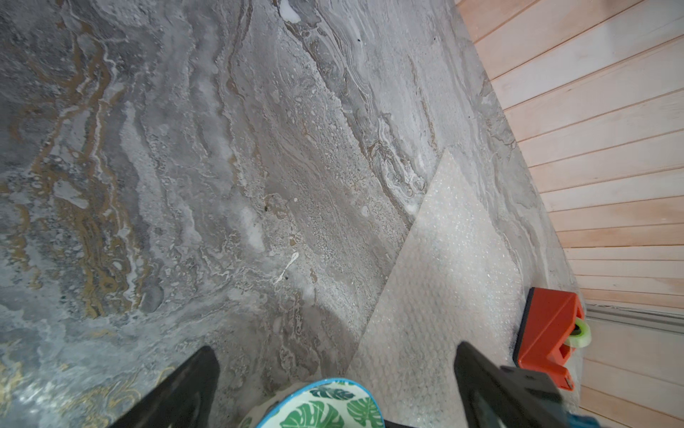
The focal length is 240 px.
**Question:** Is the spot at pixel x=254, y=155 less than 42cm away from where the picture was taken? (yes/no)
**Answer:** Yes.

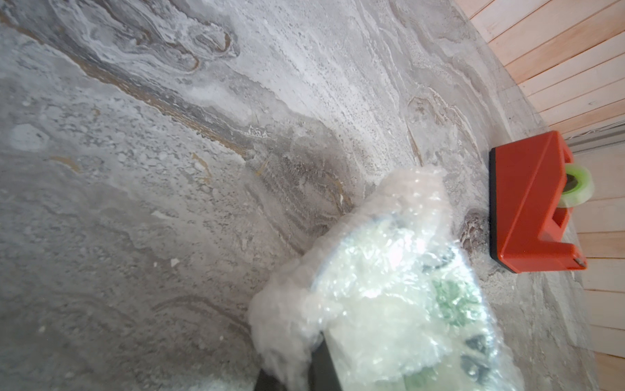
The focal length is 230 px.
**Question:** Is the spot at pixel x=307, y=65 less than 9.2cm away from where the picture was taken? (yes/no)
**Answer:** No.

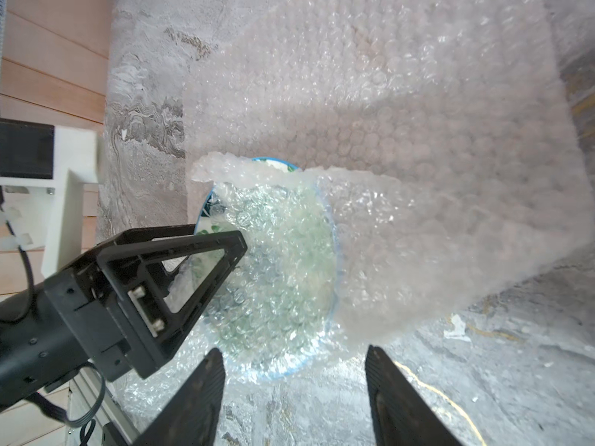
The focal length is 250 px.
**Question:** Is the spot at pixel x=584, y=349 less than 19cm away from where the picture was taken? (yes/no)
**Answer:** Yes.

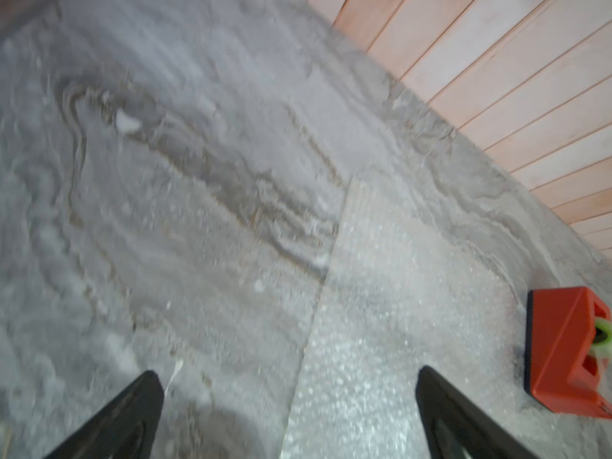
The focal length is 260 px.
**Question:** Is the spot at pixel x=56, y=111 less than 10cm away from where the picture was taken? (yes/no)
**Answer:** No.

